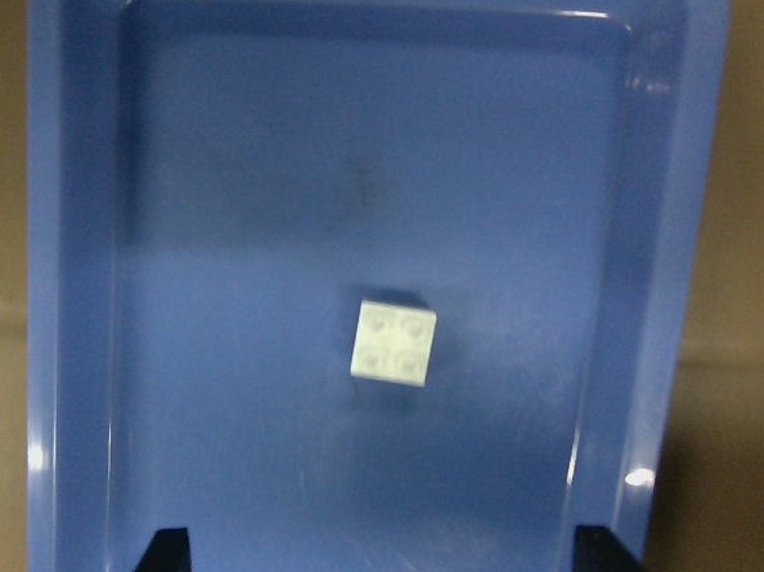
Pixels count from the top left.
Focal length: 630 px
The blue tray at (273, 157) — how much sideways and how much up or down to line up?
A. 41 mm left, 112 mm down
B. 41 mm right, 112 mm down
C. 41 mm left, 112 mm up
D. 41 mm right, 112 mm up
C.
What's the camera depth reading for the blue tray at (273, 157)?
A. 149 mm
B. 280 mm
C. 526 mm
B.
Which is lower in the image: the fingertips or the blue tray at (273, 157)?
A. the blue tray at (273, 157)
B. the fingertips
B.
